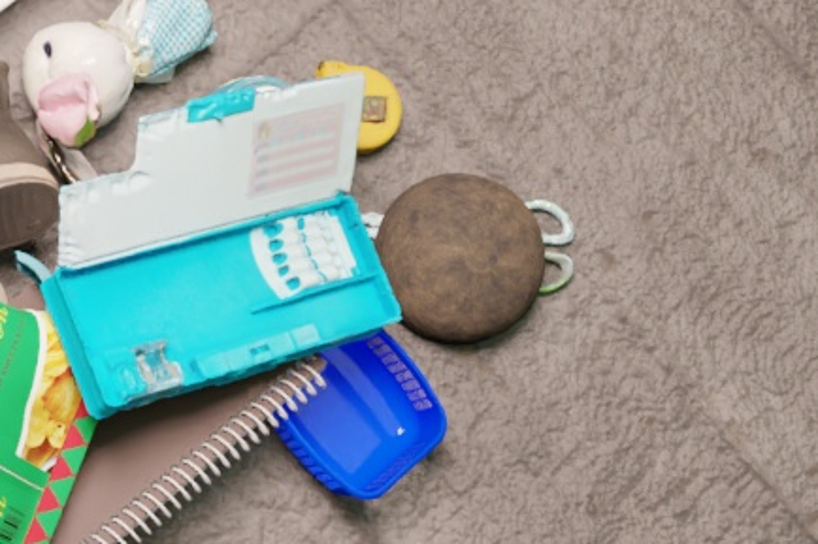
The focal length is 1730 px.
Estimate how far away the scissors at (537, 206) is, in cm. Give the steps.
Opposite edges: (367, 214), (568, 285)
Real size across the line of sight ~ 15.1 cm
Apparent size = sqrt((568 - 367)**2 + (285 - 214)**2) = 213 px
Distance from the camera = focal length * real size / apparent size = 1730 * 15.1 / 213 = 122.6 cm
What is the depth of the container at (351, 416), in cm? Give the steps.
Opposite edges: (304, 467), (417, 365)
Real size across the line of sight ~ 10.2 cm
Apparent size = sqrt((417 - 304)**2 + (467 - 365)**2) = 152 px
Distance from the camera = focal length * real size / apparent size = 1730 * 10.2 / 152 = 116.1 cm
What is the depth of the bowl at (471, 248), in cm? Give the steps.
Opposite edges: (376, 246), (546, 246)
Real size across the line of sight ~ 11.7 cm
Apparent size = 546 - 376 = 170 px
Distance from the camera = focal length * real size / apparent size = 1730 * 11.7 / 170 = 119.1 cm
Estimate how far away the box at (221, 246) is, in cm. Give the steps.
Opposite edges: (43, 298), (353, 196)
Real size across the line of sight ~ 20.0 cm
Apparent size = sqrt((353 - 43)**2 + (298 - 196)**2) = 326 px
Distance from the camera = focal length * real size / apparent size = 1730 * 20.0 / 326 = 106.1 cm
